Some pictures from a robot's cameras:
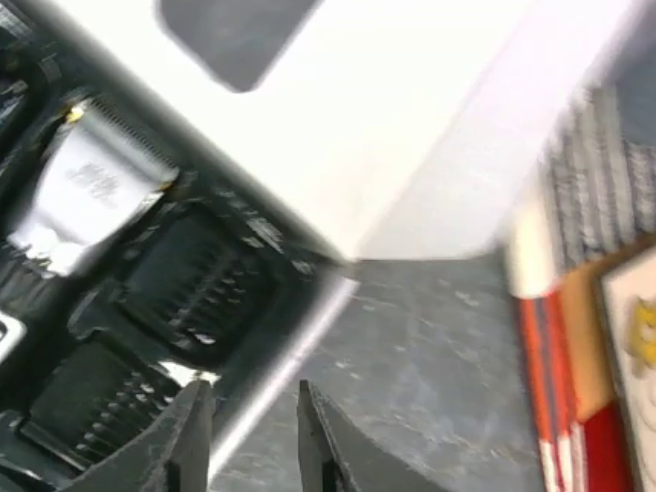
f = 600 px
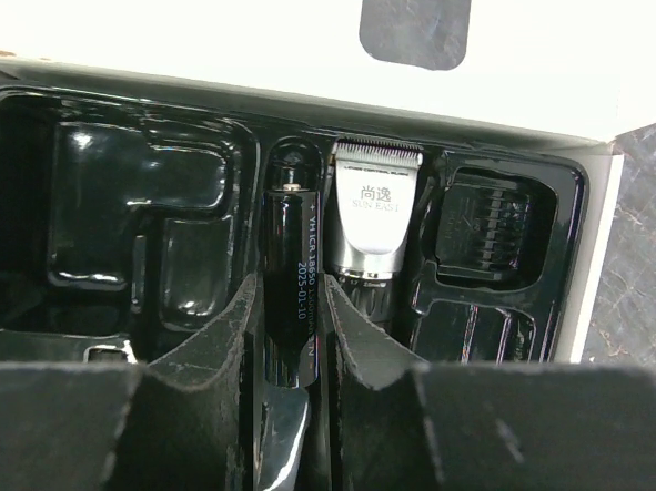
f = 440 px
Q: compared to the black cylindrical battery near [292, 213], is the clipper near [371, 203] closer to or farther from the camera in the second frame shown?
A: Farther
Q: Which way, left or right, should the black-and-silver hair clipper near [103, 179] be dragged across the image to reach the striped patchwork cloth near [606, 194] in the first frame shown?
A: Right
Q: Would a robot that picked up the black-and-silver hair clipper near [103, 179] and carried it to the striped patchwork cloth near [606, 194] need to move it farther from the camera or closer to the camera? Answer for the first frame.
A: Farther
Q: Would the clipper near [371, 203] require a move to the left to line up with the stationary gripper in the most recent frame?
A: Yes
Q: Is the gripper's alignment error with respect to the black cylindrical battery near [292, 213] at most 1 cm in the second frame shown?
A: No
